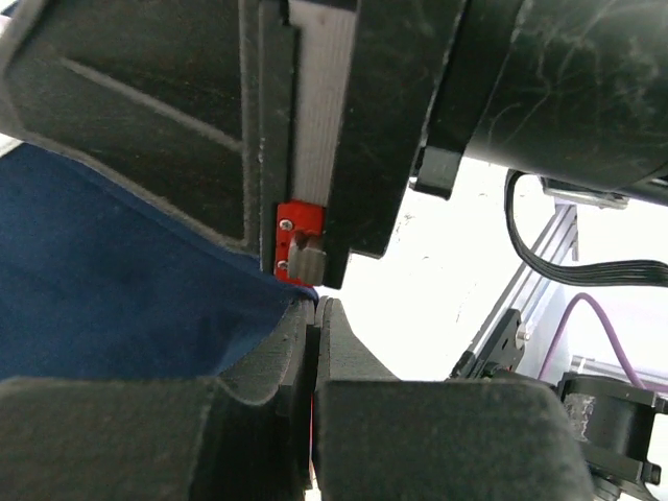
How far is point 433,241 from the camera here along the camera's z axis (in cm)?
31.1

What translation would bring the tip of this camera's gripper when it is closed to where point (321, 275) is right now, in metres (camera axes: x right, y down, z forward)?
(0.004, -0.016, -0.081)

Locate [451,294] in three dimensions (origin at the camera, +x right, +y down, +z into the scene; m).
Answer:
(0.096, 0.033, 0.344)

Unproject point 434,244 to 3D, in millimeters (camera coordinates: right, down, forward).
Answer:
(74, -8, 313)

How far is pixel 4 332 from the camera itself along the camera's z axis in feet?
0.47

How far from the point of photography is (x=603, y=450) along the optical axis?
0.29m

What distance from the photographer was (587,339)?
0.65 metres

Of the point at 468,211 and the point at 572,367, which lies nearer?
the point at 468,211

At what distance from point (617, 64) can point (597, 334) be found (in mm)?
718

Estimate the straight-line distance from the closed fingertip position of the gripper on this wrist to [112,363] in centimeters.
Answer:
9.1

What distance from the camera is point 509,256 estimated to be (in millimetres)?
429

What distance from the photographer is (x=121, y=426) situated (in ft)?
0.10

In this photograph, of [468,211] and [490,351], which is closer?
[468,211]

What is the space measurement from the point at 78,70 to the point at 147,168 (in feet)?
0.07

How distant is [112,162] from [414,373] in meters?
0.28

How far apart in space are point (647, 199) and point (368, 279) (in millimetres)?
199

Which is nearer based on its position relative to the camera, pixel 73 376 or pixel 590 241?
pixel 73 376

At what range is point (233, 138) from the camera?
0.07 m

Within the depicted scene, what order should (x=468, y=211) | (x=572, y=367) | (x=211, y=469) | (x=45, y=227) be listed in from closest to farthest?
(x=211, y=469)
(x=45, y=227)
(x=468, y=211)
(x=572, y=367)

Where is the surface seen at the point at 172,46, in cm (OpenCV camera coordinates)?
(-3.0, -3.8, 7.3)

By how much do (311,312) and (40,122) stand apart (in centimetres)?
8.3

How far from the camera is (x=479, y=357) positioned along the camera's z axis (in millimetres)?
403

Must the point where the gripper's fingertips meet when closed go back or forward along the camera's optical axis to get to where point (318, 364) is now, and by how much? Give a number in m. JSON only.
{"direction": "back", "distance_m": 0.062}

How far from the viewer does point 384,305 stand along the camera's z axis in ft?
0.90

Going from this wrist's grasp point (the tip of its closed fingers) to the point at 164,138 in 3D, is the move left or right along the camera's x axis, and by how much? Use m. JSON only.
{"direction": "left", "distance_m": 0.029}

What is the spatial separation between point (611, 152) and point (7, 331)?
182 mm

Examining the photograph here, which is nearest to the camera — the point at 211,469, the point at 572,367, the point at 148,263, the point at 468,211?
the point at 211,469
